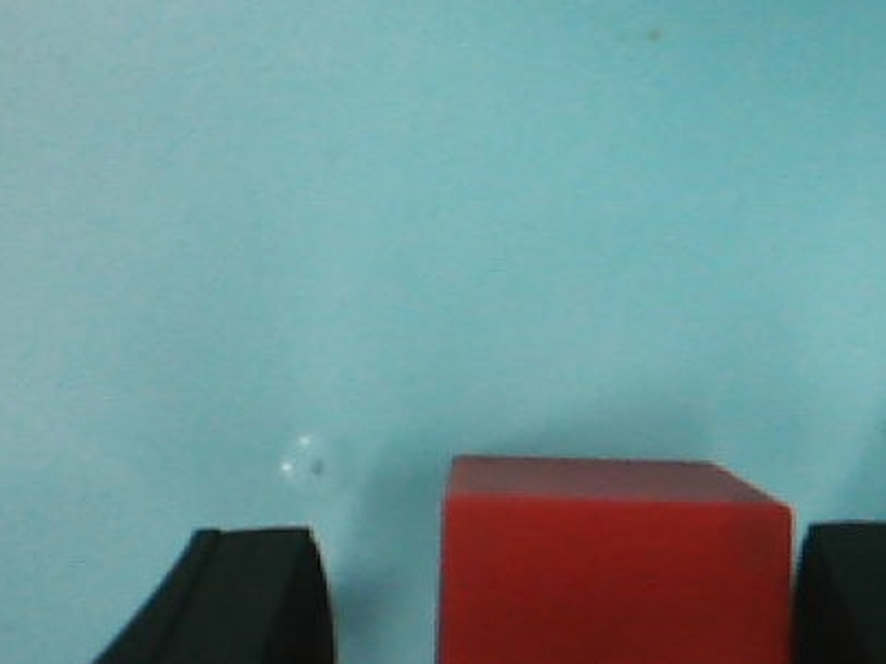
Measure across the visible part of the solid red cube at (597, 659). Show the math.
Physical span: about 3.7 cm
Edges: (440, 656), (789, 663)
Span in the image = sqrt((789 - 440)^2 + (663 - 656)^2) = 349 px
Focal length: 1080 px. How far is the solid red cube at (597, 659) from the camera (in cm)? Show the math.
Depth = focal length * physical span / span in the image = 1080 * 3.7 / 349 = 11.4 cm
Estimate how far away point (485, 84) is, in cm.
15.7
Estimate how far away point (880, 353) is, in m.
0.161
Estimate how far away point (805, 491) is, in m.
0.160
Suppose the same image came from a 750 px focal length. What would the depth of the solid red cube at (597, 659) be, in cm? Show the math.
Depth = focal length * physical span / span in the image = 750 * 3.7 / 349 = 8.0 cm
